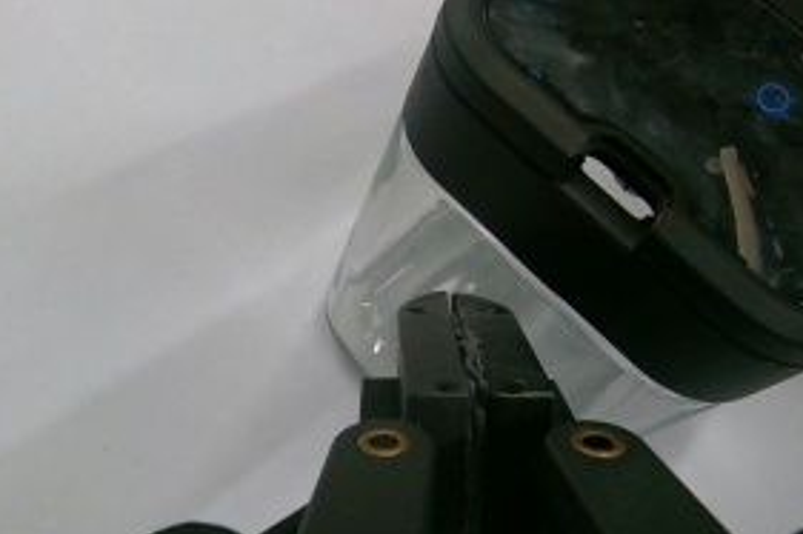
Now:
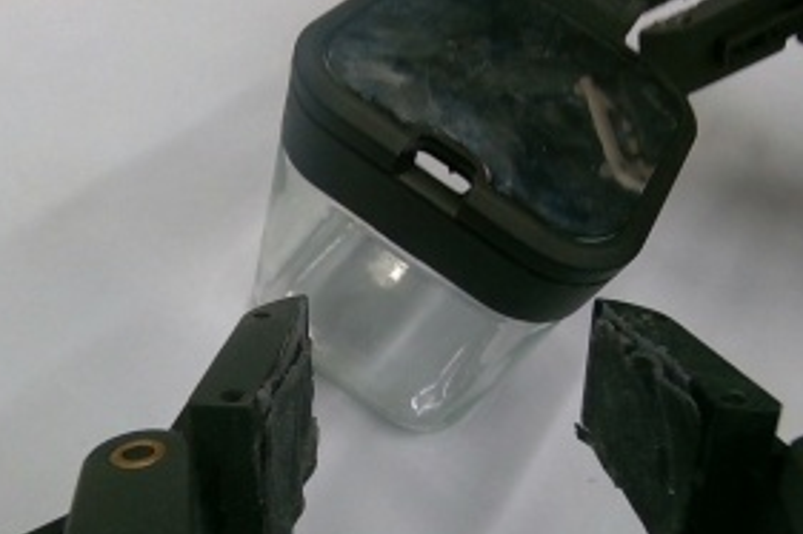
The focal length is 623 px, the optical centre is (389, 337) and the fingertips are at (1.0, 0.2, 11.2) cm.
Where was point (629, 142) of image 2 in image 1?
out of view
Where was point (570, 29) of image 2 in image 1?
[781, 29]
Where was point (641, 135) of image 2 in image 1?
out of view
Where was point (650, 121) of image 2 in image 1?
out of view
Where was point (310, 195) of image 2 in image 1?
[424, 190]
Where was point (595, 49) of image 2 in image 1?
out of view
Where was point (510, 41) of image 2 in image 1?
[709, 32]
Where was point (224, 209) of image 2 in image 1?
[304, 196]
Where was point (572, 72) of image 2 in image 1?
[787, 82]
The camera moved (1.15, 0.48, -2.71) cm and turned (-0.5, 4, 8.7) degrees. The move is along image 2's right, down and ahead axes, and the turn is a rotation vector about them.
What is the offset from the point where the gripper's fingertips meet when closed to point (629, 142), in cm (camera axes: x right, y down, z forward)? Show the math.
Match in image 1: out of view, so can't triangulate
Estimated depth ≈ 12.2 cm
Right of the camera = (x − centre x) × depth ÷ focal length = (629 − 389) × 12.2 ÷ 623 = 4.7 cm
Down from the camera = (y − centre y) × depth ÷ focal length = (142 − 337) × 12.2 ÷ 623 = -3.8 cm
Offset = (right, down, depth) − fingertips = (4.7, -3.8, 12.2) − (1.0, 0.2, 11.2) = (3.7, -4.0, 1.0) cm
Would closing now pinch that exact spot? no
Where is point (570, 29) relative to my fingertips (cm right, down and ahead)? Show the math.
Match in image 1: (781, 29)
Lens distortion: small
Without the rotation = (781, 29) rotated by (0.5, -4, -8.7) degrees = (676, -17)
Shift in x = 676 − 570 = 106 px
Pixels from centre = 676 − 389 = 287 px
Depth = (focal length × move right − pixels from centre × move ahead) ÷ shift = (623 × 1.15 − 287 × (-2.71)) ÷ 106 = (716.45 − (-777.77)) ÷ 106 = 1494.22 ÷ 106 = 14.1 cm
Right of the camera = (x − centre x) × depth ÷ focal length = (570 − 389) × 14.1 ÷ 623 = 4.1 cm
Down from the camera = (y − centre y) × depth ÷ focal length = (29 − 337) × 14.1 ÷ 623 = -7.0 cm
Offset = (right, down, depth) − fingertips = (4.1, -7.0, 14.1) − (1.0, 0.2, 11.2) = (3.1, -7.2, 2.9) cm
Would closing now pinch that exact spot? no
